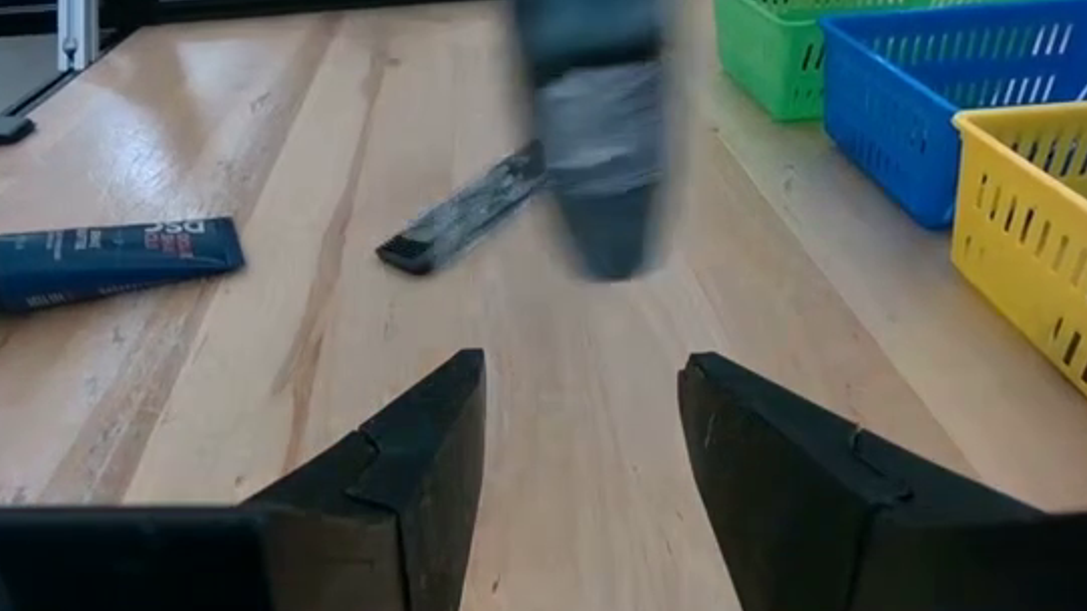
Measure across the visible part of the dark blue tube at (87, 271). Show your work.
True size: about 2.8 cm
Edge pixels: (82, 228), (90, 298)
Size in the image = sqrt((90 - 82)^2 + (298 - 228)^2) = 70 px
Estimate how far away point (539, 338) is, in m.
0.226
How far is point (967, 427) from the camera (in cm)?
18.8
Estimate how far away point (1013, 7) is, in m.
0.319
